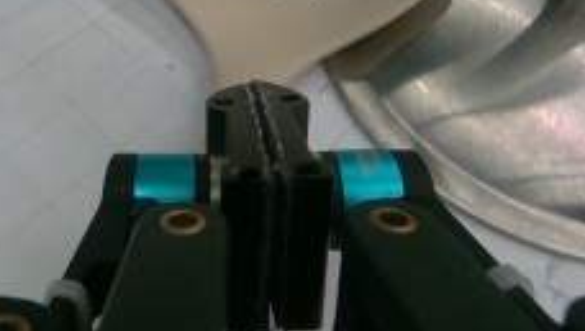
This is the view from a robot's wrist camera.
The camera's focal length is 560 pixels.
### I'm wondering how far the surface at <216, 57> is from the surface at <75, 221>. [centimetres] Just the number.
6.0

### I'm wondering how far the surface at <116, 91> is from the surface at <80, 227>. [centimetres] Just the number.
4.1

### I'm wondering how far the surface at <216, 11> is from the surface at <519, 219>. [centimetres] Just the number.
9.8

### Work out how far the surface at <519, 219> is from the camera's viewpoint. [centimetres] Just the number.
15.0

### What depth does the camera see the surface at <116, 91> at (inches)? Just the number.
5.9

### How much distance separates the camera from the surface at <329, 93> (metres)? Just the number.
0.163

